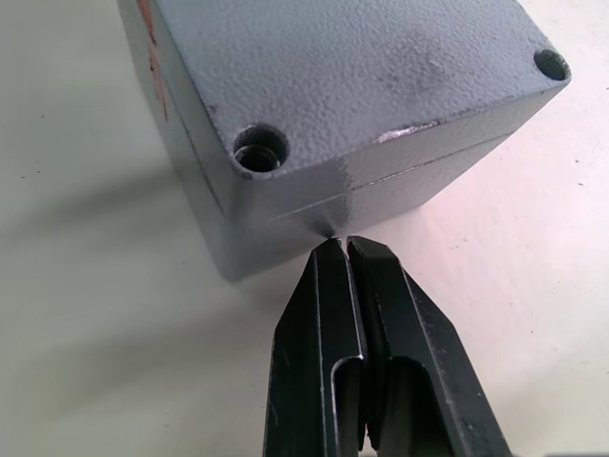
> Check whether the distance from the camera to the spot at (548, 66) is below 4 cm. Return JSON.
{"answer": false}
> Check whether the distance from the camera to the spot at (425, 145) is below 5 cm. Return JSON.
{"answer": false}
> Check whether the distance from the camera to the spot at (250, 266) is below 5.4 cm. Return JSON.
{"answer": false}
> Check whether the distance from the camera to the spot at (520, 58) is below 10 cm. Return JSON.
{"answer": true}
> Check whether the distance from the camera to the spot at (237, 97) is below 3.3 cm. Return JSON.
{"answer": false}
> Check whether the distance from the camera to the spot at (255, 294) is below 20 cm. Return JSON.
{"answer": true}
